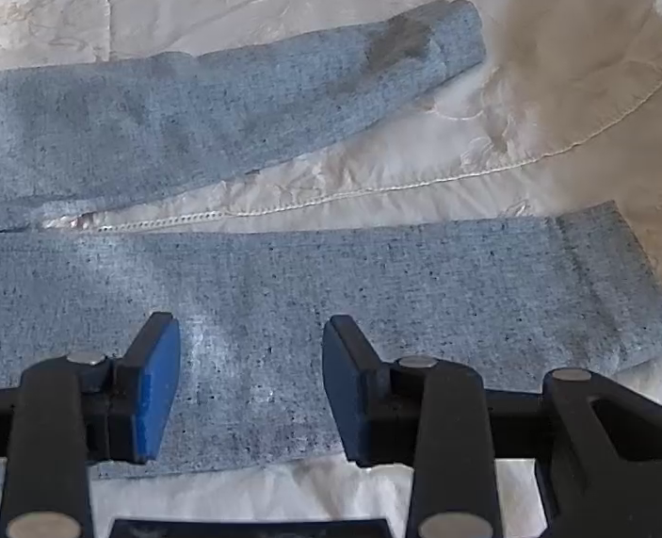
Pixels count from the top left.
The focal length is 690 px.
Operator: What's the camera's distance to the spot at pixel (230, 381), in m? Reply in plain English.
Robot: Seen from the camera, the spot at pixel (230, 381) lies at a depth of 0.418 metres.
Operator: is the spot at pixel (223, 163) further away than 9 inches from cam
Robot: Yep.
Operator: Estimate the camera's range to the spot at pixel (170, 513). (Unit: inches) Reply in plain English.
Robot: The range from the camera to the spot at pixel (170, 513) is 14.1 inches.
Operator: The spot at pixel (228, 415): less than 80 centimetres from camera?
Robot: Yep.
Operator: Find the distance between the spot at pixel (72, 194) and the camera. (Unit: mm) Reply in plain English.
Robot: Relative to the camera, the spot at pixel (72, 194) sits at a depth of 498 millimetres.
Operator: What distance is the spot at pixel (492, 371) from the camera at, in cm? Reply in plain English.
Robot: The range from the camera to the spot at pixel (492, 371) is 41.2 centimetres.
